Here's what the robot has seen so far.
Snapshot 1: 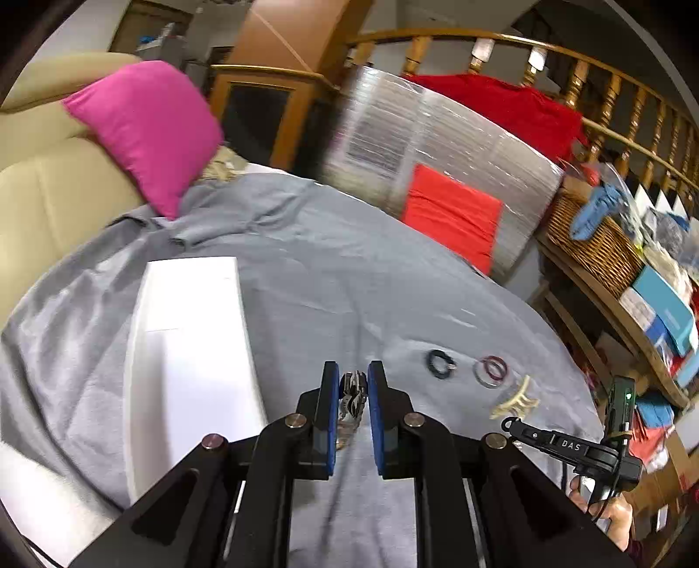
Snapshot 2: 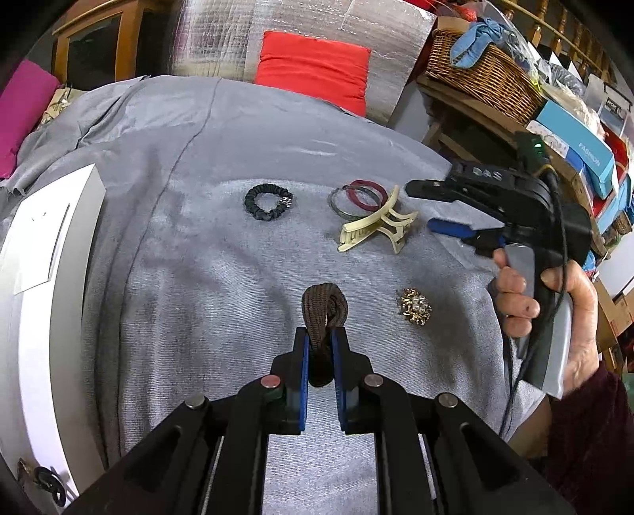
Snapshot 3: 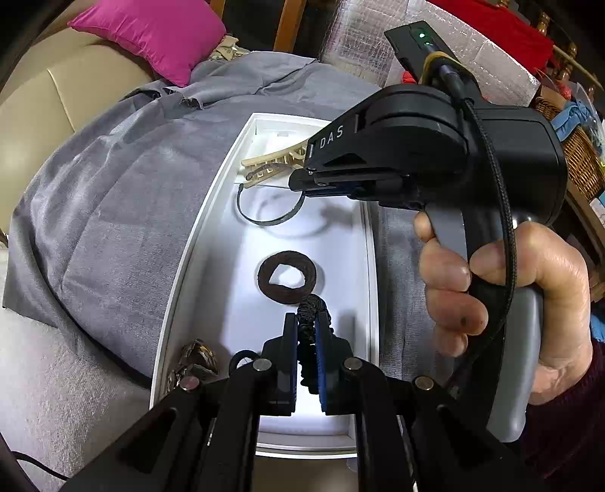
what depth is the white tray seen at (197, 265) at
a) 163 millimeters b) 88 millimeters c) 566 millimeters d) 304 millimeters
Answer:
a
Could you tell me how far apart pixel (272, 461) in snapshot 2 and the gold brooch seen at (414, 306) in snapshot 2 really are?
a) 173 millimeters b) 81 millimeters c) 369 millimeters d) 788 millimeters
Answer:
a
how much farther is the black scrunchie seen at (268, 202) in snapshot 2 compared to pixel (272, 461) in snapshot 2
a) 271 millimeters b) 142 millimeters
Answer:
b
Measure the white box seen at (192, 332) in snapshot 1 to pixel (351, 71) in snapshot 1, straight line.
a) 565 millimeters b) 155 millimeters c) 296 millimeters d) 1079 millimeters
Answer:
d
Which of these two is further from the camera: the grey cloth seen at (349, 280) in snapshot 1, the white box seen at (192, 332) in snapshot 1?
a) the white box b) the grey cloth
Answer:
b
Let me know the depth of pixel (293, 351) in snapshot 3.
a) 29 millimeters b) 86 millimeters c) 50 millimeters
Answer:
b
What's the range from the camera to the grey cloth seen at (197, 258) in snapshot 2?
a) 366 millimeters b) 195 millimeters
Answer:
b
